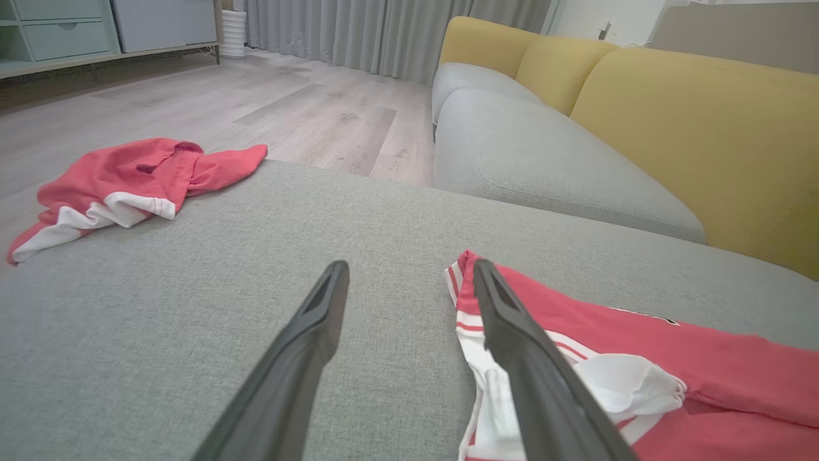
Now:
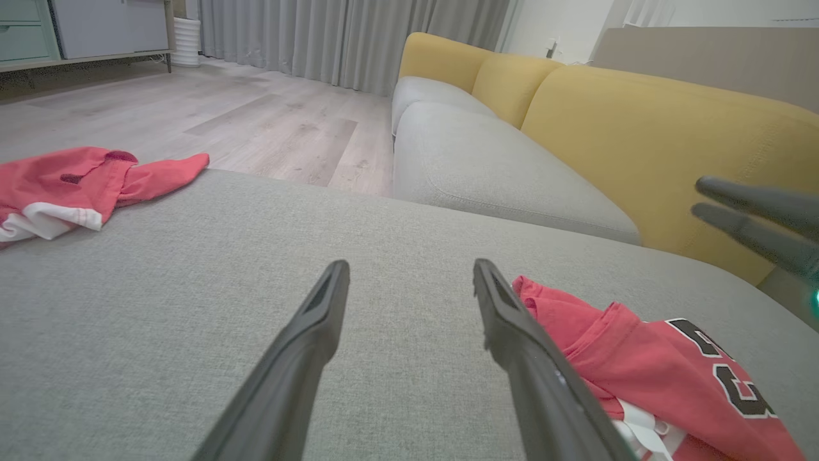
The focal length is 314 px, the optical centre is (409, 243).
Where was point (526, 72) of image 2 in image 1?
[578, 56]
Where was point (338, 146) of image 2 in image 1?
[379, 135]
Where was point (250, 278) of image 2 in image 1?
[317, 271]
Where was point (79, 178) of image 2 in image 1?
[153, 168]
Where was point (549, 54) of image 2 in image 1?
[601, 35]
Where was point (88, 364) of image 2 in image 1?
[173, 351]
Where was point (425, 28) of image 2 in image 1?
[467, 11]
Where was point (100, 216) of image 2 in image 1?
[173, 206]
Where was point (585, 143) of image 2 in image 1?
[644, 132]
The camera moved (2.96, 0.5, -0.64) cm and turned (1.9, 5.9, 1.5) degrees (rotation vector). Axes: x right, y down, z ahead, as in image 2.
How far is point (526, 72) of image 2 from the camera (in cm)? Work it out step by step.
Match in image 1: (578, 56)
Lens distortion: small
Without the rotation = (578, 56) rotated by (-1.9, -5.9, -1.5) degrees = (531, 74)
Disparity in x = 531 - 526 = 5 px, too small to triangulate
Depth by eye ≈ 163.8 cm
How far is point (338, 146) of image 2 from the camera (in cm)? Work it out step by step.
Match in image 1: (379, 135)
Lens distortion: small
Without the rotation = (379, 135) rotated by (-1.9, -5.9, -1.5) degrees = (344, 146)
Disparity in x = 344 - 338 = 6 px, too small to triangulate
Depth by eye ≈ 174.3 cm
